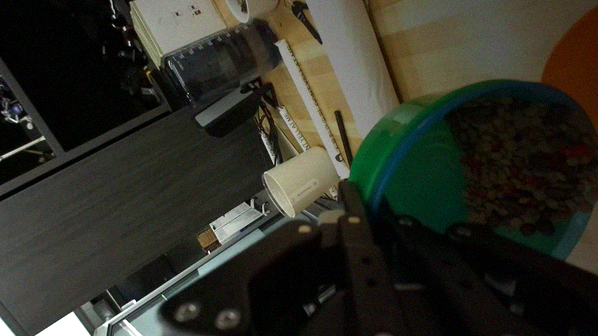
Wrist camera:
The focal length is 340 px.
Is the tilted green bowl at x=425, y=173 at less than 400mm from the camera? yes
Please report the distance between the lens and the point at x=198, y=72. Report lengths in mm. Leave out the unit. 520
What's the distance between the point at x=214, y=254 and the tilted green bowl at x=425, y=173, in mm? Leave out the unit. 3050
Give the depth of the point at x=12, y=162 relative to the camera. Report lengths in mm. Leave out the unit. 975
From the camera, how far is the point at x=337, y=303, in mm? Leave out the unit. 88
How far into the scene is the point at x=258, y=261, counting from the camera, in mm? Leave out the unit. 101
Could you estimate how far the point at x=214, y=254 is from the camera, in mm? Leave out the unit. 3030
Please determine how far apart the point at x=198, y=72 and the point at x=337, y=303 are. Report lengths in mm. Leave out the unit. 496
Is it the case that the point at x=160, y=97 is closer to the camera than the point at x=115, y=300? yes
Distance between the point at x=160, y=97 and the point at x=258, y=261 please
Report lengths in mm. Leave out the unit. 489
